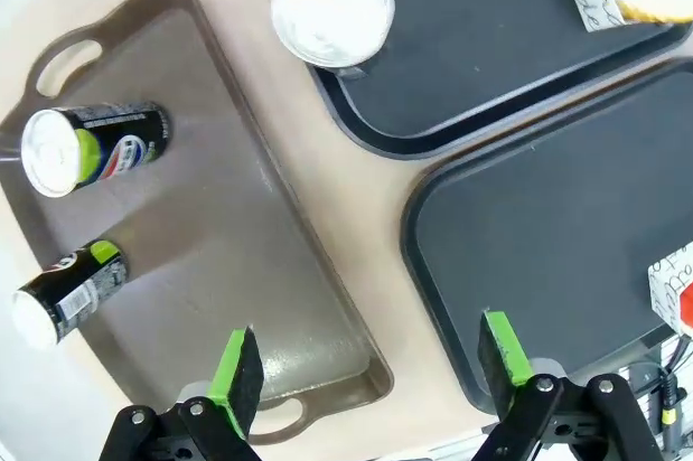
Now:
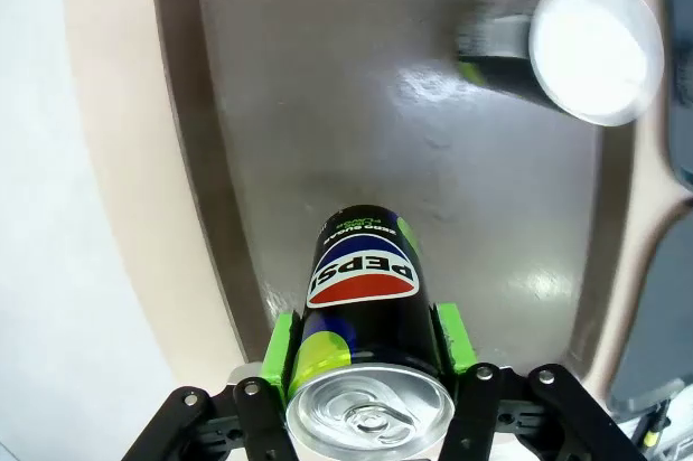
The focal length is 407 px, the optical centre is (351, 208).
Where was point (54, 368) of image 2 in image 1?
[51, 418]
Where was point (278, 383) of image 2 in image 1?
on the gripper
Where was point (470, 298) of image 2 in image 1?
[235, 318]
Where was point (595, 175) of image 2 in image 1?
[279, 188]
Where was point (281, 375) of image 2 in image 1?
on the gripper
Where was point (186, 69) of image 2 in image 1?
[22, 210]
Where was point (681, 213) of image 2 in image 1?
[433, 184]
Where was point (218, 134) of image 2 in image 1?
[52, 240]
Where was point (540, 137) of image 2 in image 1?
[211, 178]
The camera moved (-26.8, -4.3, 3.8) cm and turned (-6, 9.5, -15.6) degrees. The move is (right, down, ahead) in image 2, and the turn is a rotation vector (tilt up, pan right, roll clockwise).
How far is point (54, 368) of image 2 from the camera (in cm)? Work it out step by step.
Same point in image 1: (51, 418)
Lens distortion: too large to triangulate
Estimated depth ≈ 34.4 cm
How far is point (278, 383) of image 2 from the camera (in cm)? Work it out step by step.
Same point in image 1: it moves with the camera, so can't triangulate
Estimated depth ≈ 10.4 cm
